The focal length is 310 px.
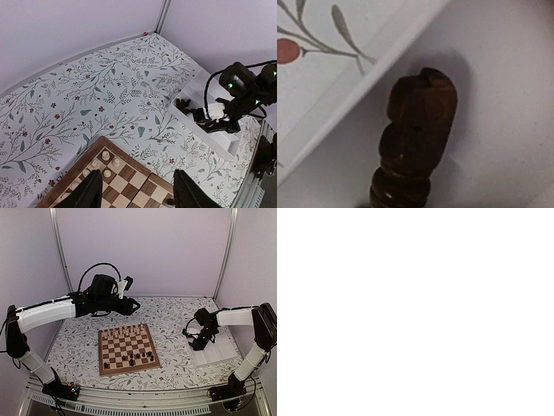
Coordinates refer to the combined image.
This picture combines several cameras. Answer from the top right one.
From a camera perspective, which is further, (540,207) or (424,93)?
(540,207)

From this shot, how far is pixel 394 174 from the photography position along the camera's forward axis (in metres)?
0.08

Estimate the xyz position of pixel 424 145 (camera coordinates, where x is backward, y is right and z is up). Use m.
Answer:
(-0.081, 0.003, -0.011)

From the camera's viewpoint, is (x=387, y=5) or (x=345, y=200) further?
(x=345, y=200)

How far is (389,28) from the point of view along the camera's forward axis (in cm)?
7.7

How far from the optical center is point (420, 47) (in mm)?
80

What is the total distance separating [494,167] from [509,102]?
0.87 inches

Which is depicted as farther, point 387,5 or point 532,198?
point 532,198

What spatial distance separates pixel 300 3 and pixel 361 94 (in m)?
0.03

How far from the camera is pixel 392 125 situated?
0.08 m

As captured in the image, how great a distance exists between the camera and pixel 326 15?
74 mm

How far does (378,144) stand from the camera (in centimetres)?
8.4

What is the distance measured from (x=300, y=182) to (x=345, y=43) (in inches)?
1.88

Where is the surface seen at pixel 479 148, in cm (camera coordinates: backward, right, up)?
(-9.2, 2.0, -1.4)

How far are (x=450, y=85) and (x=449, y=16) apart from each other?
1.8 centimetres

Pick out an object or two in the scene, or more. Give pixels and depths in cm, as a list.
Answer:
- white tray [521, 151]: 9.4 cm

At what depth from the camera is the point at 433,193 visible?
0.318 ft

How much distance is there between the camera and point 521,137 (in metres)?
0.09
